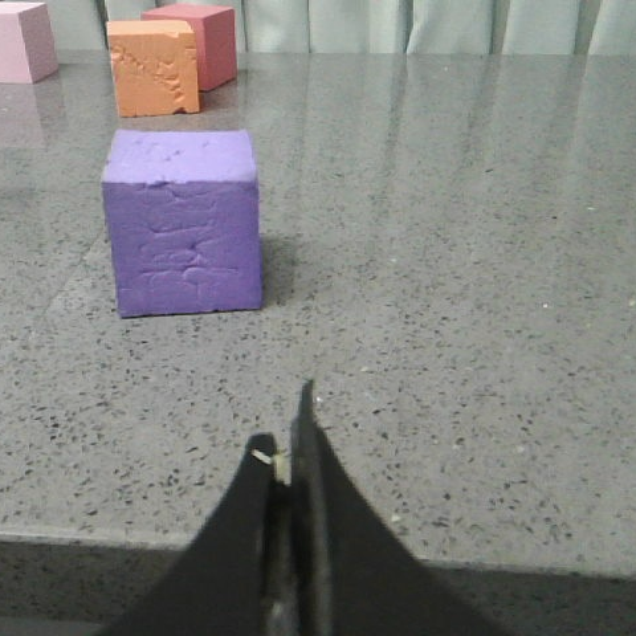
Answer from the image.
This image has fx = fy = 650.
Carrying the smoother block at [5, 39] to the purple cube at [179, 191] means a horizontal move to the right in the frame.
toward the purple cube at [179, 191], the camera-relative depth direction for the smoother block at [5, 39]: closer
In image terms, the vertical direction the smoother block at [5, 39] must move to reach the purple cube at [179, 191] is down.
